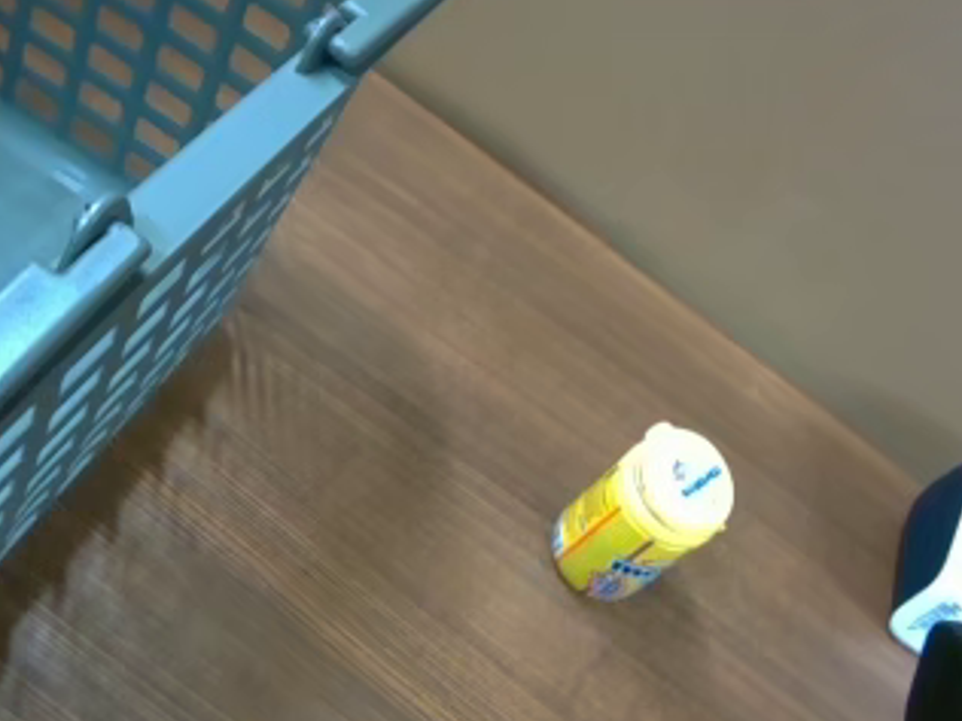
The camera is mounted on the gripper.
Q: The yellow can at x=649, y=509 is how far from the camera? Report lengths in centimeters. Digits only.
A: 46.7
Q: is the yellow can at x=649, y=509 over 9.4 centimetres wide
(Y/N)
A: N
